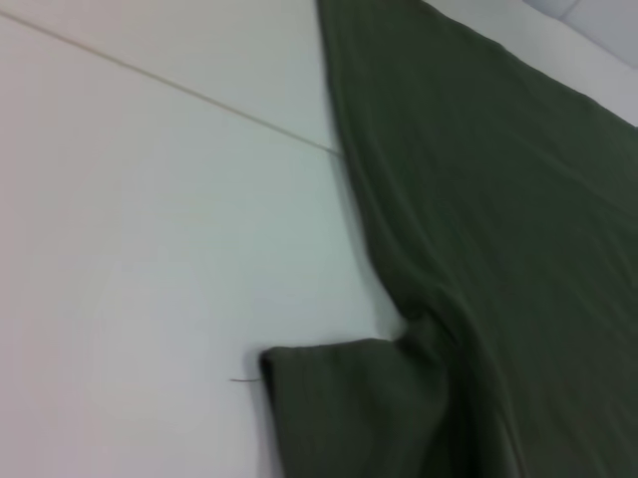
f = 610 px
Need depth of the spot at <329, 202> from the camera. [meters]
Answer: 0.309 meters or so.
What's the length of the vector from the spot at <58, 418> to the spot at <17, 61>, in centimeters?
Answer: It comes to 15.9 centimeters.
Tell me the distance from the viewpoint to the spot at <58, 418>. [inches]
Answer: 6.8 inches from the camera.
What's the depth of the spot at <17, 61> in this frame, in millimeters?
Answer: Around 256 millimeters.
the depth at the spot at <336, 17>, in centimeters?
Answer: Estimated at 45.2 centimeters.
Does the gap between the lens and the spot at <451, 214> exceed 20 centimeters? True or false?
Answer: true
